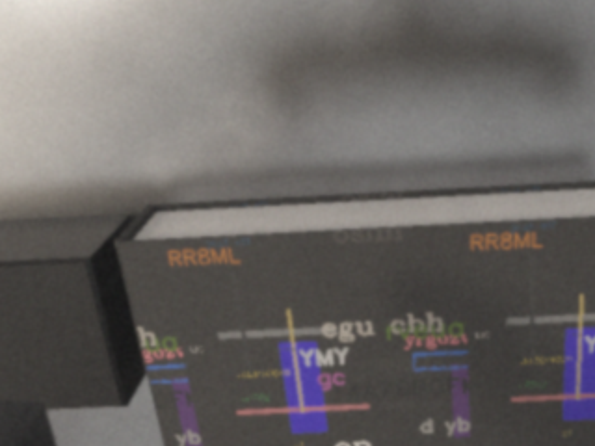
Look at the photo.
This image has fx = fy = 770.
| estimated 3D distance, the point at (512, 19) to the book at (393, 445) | 116 mm |
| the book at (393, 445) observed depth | 206 mm |
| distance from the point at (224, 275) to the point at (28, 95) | 70 mm |
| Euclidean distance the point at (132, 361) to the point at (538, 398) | 109 mm |
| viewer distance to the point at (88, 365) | 203 mm |
